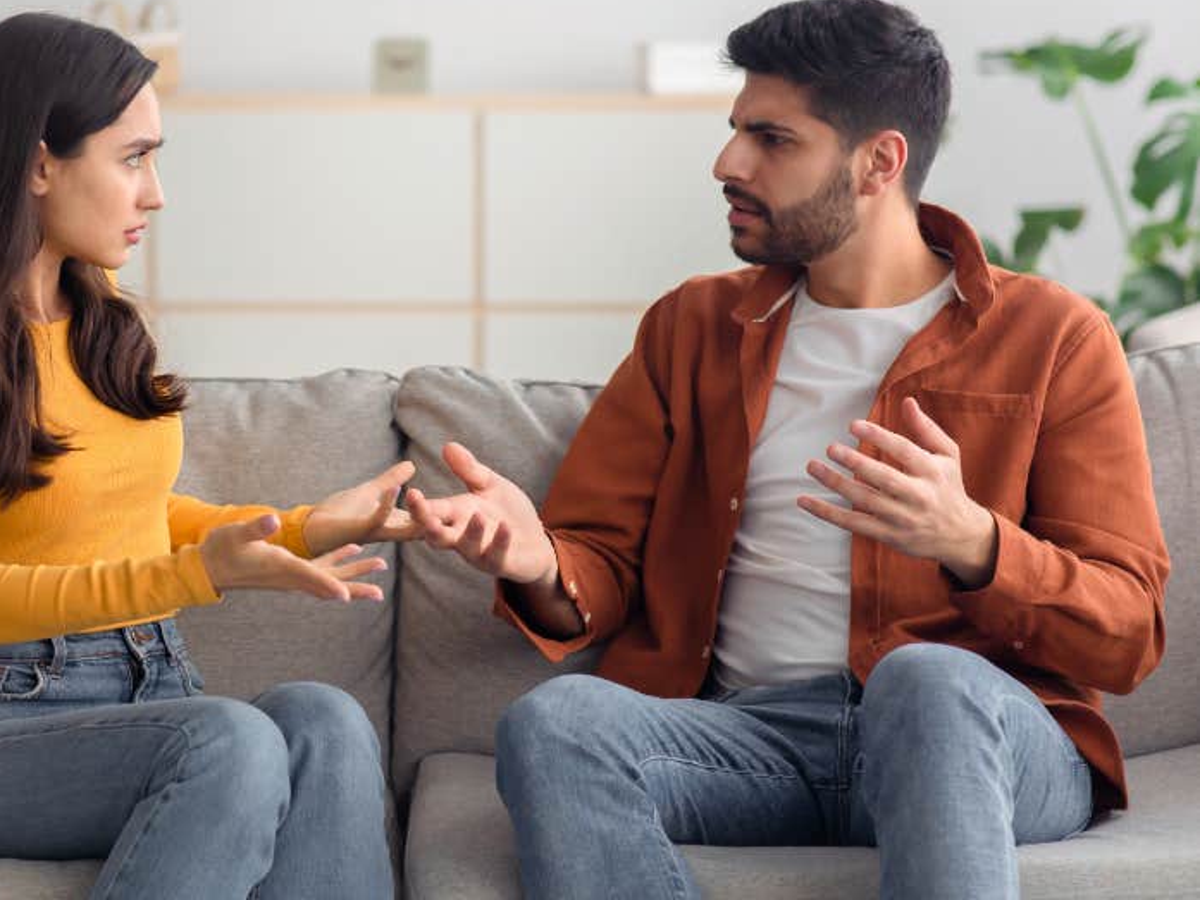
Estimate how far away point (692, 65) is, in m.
4.734
